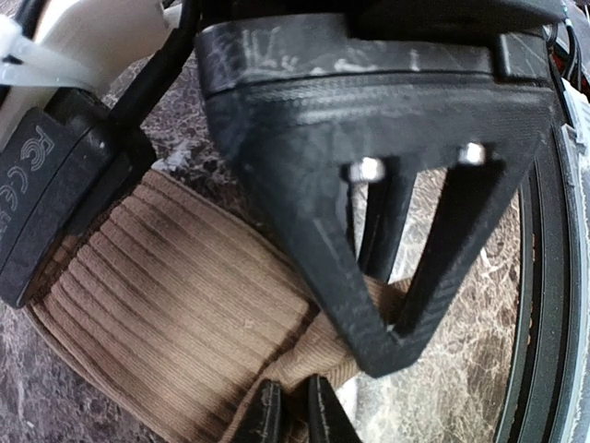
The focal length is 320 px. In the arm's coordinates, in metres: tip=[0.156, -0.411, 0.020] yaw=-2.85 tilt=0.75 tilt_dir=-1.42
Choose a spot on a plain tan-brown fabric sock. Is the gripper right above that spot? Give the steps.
Plain tan-brown fabric sock: pixel (177, 309)
Going straight down, the gripper lands at: (294, 390)
Gap right in the picture: about -0.040 m
Gap up in the picture: about 0.027 m
Picture right, in the arm's axes = (cos(yaw), sin(yaw)) = (cos(-2.85), sin(-2.85)) = (-0.958, -0.287)
Picture up, in the arm's axes = (-sin(yaw), cos(yaw)) = (0.287, -0.958)
Move = gap right * picture right + gap up * picture up = -0.040 * (-0.958, -0.287) + 0.027 * (0.287, -0.958) = (0.046, -0.014) m
New position = tip + move = (0.156, -0.411) + (0.046, -0.014) = (0.202, -0.425) m
Length of the move = sqrt(0.046^2 + (-0.014)^2) = 0.048 m
Lined up (within 0.02 m)? 0.048 >= 0.02, so no
